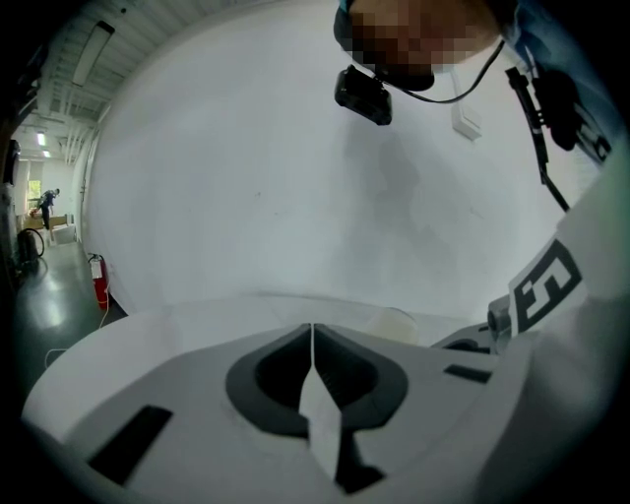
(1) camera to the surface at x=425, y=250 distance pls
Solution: That's 317 millimeters.
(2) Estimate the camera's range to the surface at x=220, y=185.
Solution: About 340 millimeters from the camera.
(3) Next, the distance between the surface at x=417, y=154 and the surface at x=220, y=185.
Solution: Around 508 millimeters.
